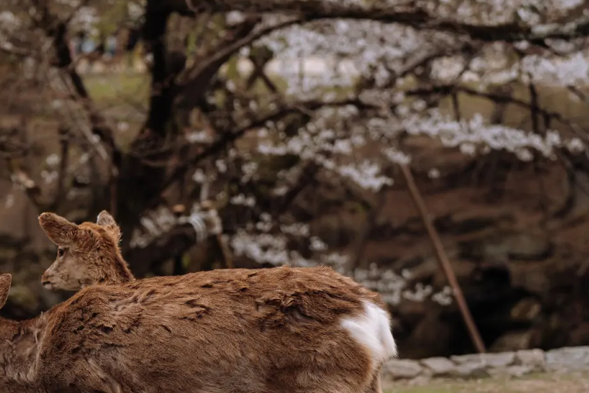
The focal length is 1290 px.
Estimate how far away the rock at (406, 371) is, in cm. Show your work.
Edges: (382, 371), (423, 368)
Actual span: about 37.7 cm
Apparent span = sqrt((423 - 382)^2 + (371 - 368)^2) = 41 px
Depth = focal length * actual span / apparent span = 1290 * 37.7 / 41 = 1186.2 cm
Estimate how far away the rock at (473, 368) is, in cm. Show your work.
Edges: (452, 361), (491, 357)
Actual span: about 36.2 cm
Apparent span = sqrt((491 - 452)^2 + (361 - 357)^2) = 39 px
Depth = focal length * actual span / apparent span = 1290 * 36.2 / 39 = 1197.4 cm
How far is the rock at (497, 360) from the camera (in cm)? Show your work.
Edges: (479, 358), (516, 352)
Actual span: about 35.1 cm
Apparent span = sqrt((516 - 479)^2 + (358 - 352)^2) = 37 px
Depth = focal length * actual span / apparent span = 1290 * 35.1 / 37 = 1223.8 cm
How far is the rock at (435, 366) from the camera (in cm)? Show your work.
Edges: (423, 367), (455, 366)
Actual span: about 29.7 cm
Apparent span = sqrt((455 - 423)^2 + (367 - 366)^2) = 32 px
Depth = focal length * actual span / apparent span = 1290 * 29.7 / 32 = 1197.3 cm
